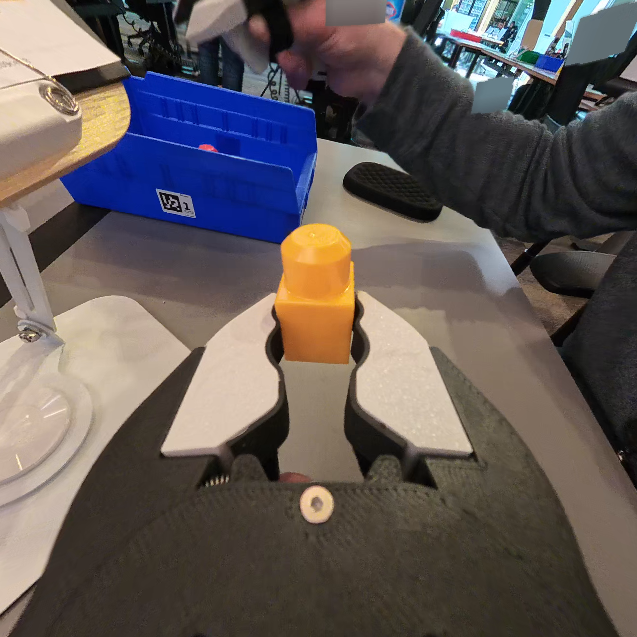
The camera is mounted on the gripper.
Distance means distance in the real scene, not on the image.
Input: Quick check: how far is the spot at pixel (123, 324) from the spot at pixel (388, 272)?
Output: 30.1 centimetres.
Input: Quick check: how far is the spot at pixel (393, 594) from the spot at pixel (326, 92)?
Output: 237.3 centimetres.
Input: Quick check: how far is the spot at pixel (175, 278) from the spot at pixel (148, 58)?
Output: 424.3 centimetres.
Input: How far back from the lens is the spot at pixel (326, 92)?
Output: 181.5 centimetres.
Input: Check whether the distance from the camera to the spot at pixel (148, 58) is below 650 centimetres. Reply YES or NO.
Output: YES.
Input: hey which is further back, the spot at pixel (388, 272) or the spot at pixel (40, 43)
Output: The spot at pixel (388, 272).
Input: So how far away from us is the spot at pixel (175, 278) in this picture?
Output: 28.9 centimetres.
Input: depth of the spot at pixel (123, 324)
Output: 24.2 centimetres.
